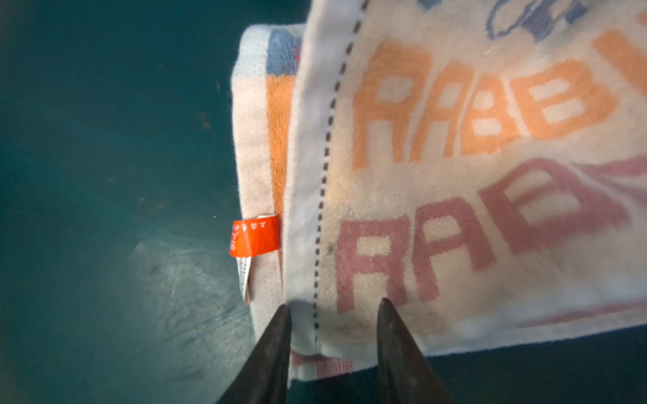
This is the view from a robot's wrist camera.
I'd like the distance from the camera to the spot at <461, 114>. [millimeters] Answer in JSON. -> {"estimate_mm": 114}
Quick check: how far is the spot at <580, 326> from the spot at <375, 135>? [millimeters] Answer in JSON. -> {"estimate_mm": 124}
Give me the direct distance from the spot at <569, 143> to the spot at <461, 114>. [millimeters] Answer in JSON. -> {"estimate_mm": 58}
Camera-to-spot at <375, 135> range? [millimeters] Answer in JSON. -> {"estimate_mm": 101}
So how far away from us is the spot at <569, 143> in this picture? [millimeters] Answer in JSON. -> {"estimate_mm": 116}
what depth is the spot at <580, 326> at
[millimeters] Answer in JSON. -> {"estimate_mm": 103}
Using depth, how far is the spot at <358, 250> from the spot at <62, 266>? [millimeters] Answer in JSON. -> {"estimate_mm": 150}
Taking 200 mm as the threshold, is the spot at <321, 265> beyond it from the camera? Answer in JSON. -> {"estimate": false}
